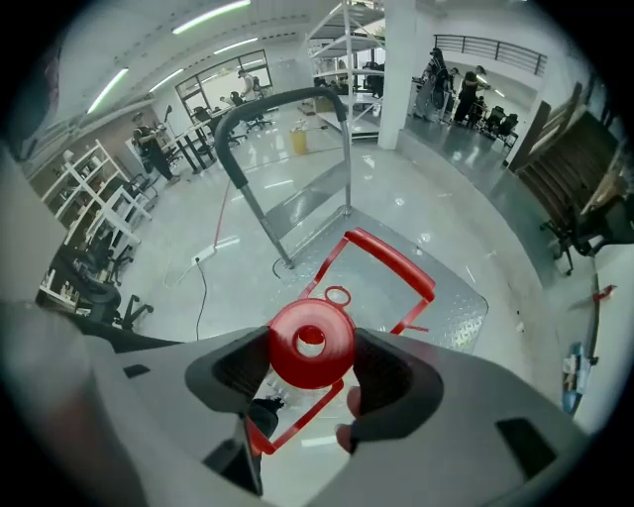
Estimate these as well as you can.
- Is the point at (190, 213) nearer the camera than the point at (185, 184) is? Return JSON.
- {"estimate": true}
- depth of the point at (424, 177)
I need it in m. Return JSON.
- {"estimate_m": 1.33}
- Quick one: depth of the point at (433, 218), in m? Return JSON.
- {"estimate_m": 1.06}
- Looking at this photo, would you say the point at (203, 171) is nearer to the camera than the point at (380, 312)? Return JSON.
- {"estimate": false}
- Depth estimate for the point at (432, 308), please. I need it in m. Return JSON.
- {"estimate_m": 0.59}
